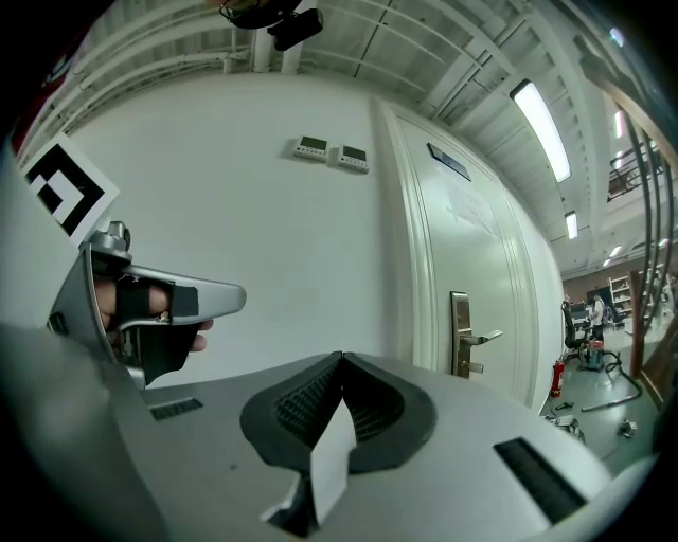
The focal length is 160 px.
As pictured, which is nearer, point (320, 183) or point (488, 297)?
point (320, 183)

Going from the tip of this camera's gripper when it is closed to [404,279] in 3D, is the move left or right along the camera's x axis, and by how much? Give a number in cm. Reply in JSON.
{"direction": "right", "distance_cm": 13.8}

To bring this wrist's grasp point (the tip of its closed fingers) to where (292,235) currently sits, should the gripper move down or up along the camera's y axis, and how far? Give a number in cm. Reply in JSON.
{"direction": "up", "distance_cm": 12.2}

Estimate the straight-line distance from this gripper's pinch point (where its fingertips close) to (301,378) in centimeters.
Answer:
3.9

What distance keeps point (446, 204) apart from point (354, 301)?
490mm

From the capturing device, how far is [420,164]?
499mm

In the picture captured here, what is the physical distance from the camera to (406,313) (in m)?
0.300

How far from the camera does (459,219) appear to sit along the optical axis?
482mm

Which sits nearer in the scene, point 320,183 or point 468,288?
point 320,183

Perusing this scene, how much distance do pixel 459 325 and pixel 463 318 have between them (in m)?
0.029

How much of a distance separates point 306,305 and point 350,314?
7.9 centimetres

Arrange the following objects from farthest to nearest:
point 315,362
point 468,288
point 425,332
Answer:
point 468,288
point 425,332
point 315,362

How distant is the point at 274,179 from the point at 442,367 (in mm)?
580

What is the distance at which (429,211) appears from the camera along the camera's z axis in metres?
0.432

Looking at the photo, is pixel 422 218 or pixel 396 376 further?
pixel 422 218

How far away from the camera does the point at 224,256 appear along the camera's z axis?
237 mm

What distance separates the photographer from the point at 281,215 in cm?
28.6

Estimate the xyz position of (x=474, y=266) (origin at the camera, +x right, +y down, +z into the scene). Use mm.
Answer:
(445, -22, 446)

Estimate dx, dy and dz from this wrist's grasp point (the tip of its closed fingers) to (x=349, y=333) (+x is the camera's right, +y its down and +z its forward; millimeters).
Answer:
(21, 55, 164)

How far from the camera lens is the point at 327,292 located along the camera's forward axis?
278 mm

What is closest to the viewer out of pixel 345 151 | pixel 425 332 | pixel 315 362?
pixel 315 362

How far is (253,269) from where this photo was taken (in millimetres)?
248

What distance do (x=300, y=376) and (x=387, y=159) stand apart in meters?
0.555

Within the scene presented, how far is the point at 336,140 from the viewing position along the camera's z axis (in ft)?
1.287

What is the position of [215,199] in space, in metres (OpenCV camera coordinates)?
(-0.248, -0.145, 0.252)

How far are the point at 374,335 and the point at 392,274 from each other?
0.129 metres

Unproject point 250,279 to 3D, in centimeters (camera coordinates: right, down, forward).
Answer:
(-14.8, 1.2, 24.2)
